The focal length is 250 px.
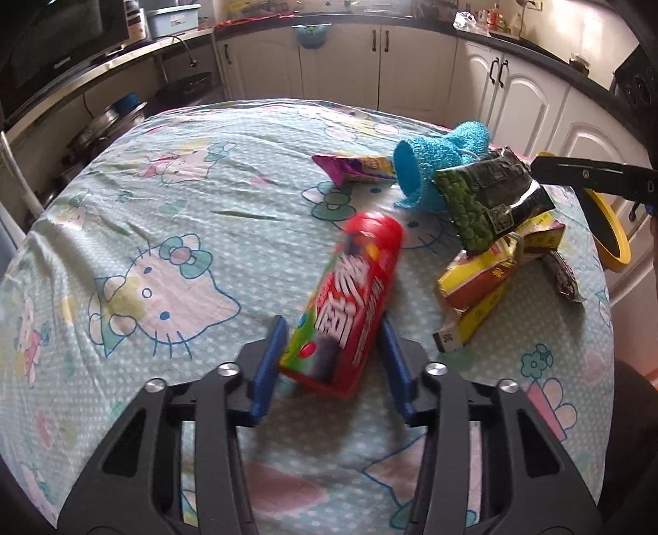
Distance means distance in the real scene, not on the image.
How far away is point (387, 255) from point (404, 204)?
6.0 centimetres

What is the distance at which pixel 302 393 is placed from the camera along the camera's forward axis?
10.6cm

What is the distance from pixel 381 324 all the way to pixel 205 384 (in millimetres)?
77

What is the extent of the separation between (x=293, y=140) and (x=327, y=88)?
121.9cm

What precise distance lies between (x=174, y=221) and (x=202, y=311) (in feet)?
0.297

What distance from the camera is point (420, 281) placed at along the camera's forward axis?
0.140 meters

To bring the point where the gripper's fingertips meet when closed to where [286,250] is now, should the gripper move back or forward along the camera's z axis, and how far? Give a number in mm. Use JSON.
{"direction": "forward", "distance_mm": 25}

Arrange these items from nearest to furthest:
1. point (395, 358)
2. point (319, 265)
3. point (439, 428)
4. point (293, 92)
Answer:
point (439, 428) → point (395, 358) → point (319, 265) → point (293, 92)

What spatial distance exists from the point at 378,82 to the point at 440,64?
0.369 m

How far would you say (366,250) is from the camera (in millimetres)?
116

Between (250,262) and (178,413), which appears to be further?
(250,262)

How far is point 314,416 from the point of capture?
0.099 meters

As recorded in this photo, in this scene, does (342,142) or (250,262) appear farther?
(342,142)

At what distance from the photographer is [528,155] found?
611 millimetres

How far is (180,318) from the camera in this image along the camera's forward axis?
0.128 meters

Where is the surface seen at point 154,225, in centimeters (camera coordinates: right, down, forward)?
(-14.5, -3.0, 17.3)

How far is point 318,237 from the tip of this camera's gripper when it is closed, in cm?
5.9

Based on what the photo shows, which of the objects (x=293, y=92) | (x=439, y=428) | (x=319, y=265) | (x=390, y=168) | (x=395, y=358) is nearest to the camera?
(x=439, y=428)

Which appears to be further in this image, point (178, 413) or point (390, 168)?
point (390, 168)

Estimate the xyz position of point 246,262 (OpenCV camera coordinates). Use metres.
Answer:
(-0.050, 0.000, 0.150)

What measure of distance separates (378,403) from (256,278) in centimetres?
9.4

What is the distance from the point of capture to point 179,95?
0.839 metres

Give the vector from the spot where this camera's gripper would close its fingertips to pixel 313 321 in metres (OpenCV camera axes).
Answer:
(-0.006, -0.010, -0.028)

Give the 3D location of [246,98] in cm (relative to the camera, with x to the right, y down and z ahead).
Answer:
(-46.3, -92.3, 116.8)

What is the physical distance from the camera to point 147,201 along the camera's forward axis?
0.194 metres

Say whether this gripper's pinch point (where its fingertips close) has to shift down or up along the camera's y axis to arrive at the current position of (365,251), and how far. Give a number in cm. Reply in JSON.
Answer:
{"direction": "up", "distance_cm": 4.0}

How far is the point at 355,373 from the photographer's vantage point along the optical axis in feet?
0.317
